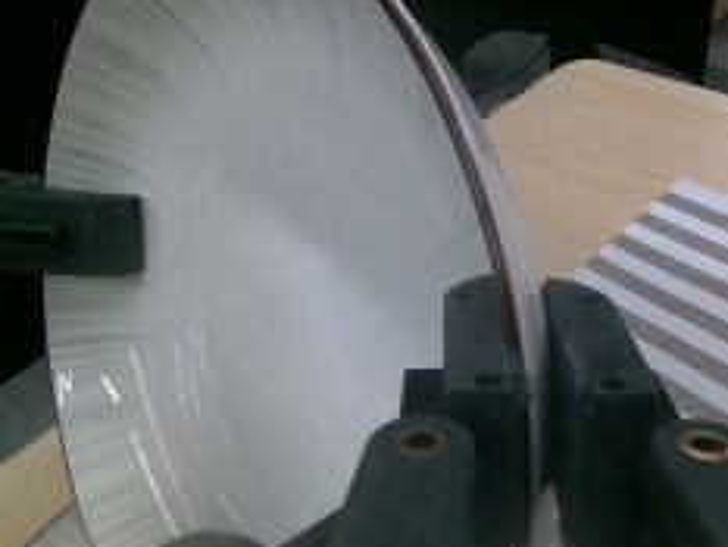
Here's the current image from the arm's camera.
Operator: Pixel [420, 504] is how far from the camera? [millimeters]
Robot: 60 mm
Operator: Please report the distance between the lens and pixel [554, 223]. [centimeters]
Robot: 40.7 cm
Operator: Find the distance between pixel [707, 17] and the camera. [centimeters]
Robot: 120.5 cm
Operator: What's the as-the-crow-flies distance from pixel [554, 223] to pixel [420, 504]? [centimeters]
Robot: 36.8 cm
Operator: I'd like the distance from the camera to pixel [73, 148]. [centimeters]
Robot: 21.1 cm
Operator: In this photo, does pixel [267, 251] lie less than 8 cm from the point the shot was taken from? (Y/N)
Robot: N
